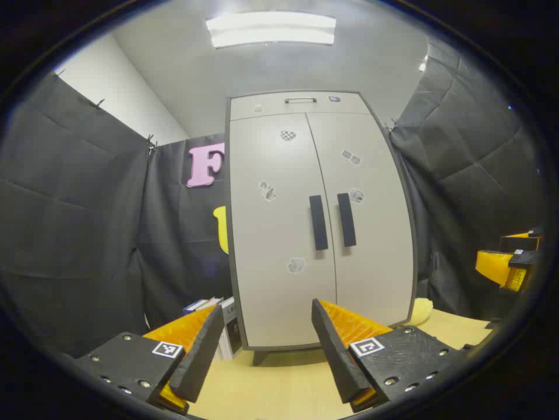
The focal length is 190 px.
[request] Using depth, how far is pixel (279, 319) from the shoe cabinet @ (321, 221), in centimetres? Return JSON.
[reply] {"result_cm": 31.2}
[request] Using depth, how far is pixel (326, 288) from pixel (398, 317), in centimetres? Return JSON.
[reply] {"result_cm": 27.1}
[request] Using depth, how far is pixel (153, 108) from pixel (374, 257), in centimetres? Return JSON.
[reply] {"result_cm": 235.3}
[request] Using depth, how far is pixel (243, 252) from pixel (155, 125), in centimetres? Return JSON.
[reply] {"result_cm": 198.1}
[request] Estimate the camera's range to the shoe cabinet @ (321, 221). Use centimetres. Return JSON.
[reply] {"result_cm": 42.4}
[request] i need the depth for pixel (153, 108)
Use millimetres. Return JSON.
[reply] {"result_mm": 1401}
